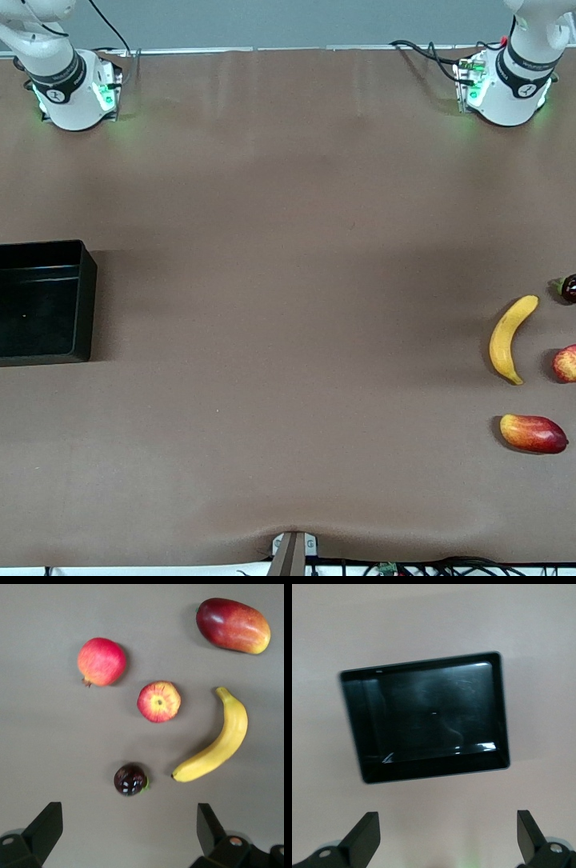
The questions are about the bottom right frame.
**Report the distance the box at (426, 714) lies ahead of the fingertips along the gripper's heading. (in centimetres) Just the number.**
41.3

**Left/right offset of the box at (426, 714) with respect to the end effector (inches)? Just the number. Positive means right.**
-3.0

